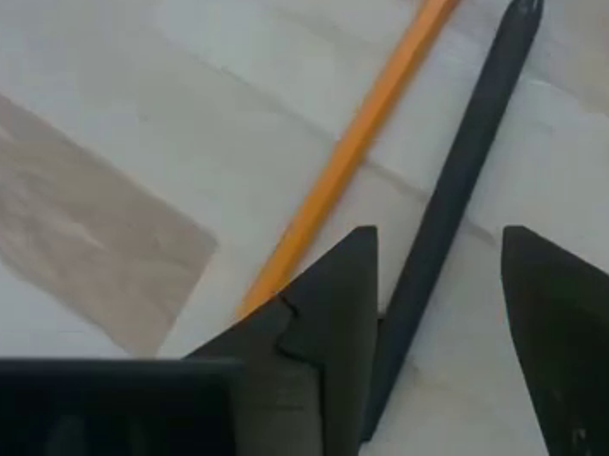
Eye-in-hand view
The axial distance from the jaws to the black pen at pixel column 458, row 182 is 1.6 inches.
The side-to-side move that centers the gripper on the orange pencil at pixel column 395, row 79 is 0.4 inches left.
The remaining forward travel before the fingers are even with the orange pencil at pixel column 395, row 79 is 2.2 inches.
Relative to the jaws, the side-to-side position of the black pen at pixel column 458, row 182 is 0.3 inches right.
